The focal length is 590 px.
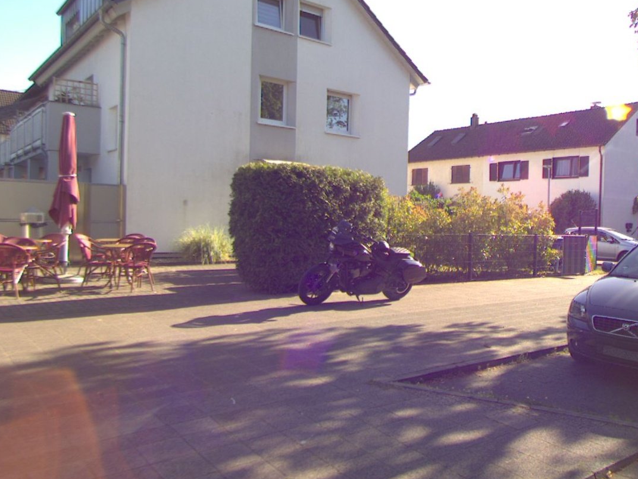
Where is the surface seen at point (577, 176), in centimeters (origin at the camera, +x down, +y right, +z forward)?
(-365, 1565, 3434)

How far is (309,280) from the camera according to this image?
9078 millimetres

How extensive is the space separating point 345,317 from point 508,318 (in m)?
2.36

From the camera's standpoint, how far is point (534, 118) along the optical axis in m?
40.9

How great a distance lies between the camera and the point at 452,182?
4290cm

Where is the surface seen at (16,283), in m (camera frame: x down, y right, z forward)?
(0.63, -4.53, 9.44)

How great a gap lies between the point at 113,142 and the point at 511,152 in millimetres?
28187

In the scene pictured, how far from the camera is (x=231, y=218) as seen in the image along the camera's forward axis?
10.6 m

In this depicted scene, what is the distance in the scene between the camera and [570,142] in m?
34.3

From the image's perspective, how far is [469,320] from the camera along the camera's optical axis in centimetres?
797

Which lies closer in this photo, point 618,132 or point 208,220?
point 208,220

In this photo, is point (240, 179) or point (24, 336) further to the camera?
point (240, 179)

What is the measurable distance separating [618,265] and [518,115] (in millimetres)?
38768

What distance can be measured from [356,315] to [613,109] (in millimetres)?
34093

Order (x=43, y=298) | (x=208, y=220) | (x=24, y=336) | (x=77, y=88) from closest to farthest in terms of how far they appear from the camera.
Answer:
(x=24, y=336) < (x=43, y=298) < (x=208, y=220) < (x=77, y=88)

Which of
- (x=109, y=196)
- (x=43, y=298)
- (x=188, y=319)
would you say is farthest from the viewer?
(x=109, y=196)

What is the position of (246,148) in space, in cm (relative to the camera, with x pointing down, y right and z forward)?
(-261, -210, 1775)

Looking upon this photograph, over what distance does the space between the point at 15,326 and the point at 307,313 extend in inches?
139

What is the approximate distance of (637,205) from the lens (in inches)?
1368

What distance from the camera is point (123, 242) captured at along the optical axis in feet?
38.9

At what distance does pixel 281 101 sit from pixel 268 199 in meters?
10.1

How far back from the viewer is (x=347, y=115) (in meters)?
20.3

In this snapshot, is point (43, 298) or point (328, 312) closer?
point (328, 312)
